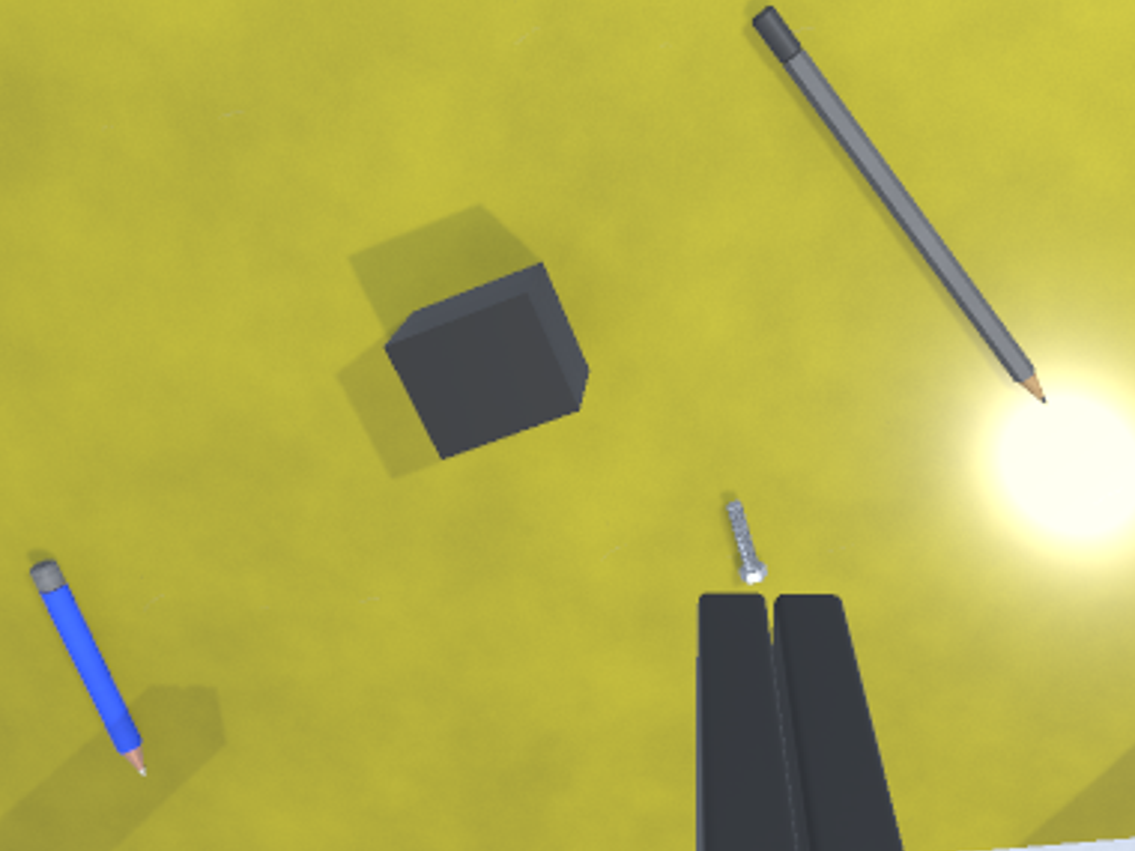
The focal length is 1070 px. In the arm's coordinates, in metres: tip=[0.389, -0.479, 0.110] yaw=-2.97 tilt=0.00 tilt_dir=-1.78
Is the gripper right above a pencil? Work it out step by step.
Pencil: pixel (894, 198)
Going straight down, the gripper lands at: (716, 238)
Offset right in the picture ≈ 0.049 m
Offset up in the picture ≈ 0.013 m
Picture right, in the arm's axes = (cos(yaw), sin(yaw)) = (cos(-2.97), sin(-2.97)) = (-0.985, -0.171)
Picture up, in the arm's axes = (-sin(yaw), cos(yaw)) = (0.171, -0.985)
Move = offset right × picture right + offset up × picture up = 0.049 × (-0.985, -0.171) + 0.013 × (0.171, -0.985) = (-0.046, -0.021) m
Target = tip + move = (0.389, -0.479) + (-0.046, -0.021) = (0.343, -0.500) m
Distance to move = √((-0.046)² + (-0.021)²) = 0.051 m
Lined up (within 0.02 m)? 0.051 ≥ 0.02, so no
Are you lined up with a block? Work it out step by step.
Block: pixel (491, 362)
Going straight down, the gripper lands at: (716, 238)
Offset right in the picture ≈ -0.062 m
Offset up in the picture ≈ -0.028 m
Picture right, in the arm's axes = (cos(yaw), sin(yaw)) = (cos(-2.97), sin(-2.97)) = (-0.985, -0.171)
Picture up, in the arm's axes = (-sin(yaw), cos(yaw)) = (0.171, -0.985)
Move = offset right × picture right + offset up × picture up = -0.062 × (-0.985, -0.171) + (-0.028) × (0.171, -0.985) = (0.056, 0.038) m
Target = tip + move = (0.389, -0.479) + (0.056, 0.038) = (0.445, -0.441) m
Distance to move = √(0.056² + 0.038²) = 0.068 m
Lined up (within 0.02 m)? 0.068 ≥ 0.02, so no
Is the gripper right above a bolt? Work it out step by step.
Bolt: pixel (745, 544)
Going straight down, the gripper lands at: (716, 238)
Offset right in the picture ≈ 0.012 m
Offset up in the picture ≈ -0.099 m
Picture right, in the arm's axes = (cos(yaw), sin(yaw)) = (cos(-2.97), sin(-2.97)) = (-0.985, -0.171)
Picture up, in the arm's axes = (-sin(yaw), cos(yaw)) = (0.171, -0.985)
Move = offset right × picture right + offset up × picture up = 0.012 × (-0.985, -0.171) + (-0.099) × (0.171, -0.985) = (-0.029, 0.095) m
Target = tip + move = (0.389, -0.479) + (-0.029, 0.095) = (0.360, -0.384) m
Distance to move = √((-0.029)² + 0.095²) = 0.099 m
Lined up (within 0.02 m)? 0.099 ≥ 0.02, so no
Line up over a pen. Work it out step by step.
Pen: pixel (88, 661)
Going straight down, the gripper lands at: (716, 238)
Offset right in the picture ≈ -0.211 m
Offset up in the picture ≈ -0.147 m
Picture right, in the arm's axes = (cos(yaw), sin(yaw)) = (cos(-2.97), sin(-2.97)) = (-0.985, -0.171)
Picture up, in the arm's axes = (-sin(yaw), cos(yaw)) = (0.171, -0.985)
Move = offset right × picture right + offset up × picture up = -0.211 × (-0.985, -0.171) + (-0.147) × (0.171, -0.985) = (0.183, 0.181) m
Target = tip + move = (0.389, -0.479) + (0.183, 0.181) = (0.572, -0.298) m
Distance to move = √(0.183² + 0.181²) = 0.257 m
Lined up before the move (within 0.02 m)? 0.257 ≥ 0.02, so no
